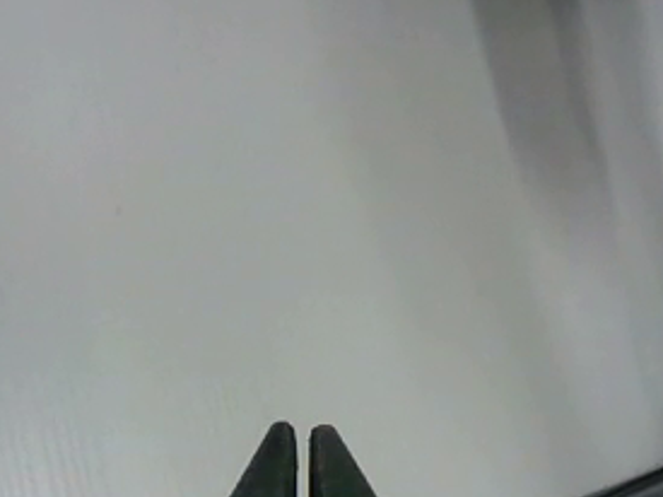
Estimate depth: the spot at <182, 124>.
Roughly 0.403 meters.

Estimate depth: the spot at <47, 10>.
Roughly 0.375 meters.

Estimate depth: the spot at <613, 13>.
Roughly 0.708 meters.

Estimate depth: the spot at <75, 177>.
Roughly 0.361 meters.

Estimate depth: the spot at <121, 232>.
Roughly 0.367 meters.

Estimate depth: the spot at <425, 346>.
Roughly 0.465 meters.

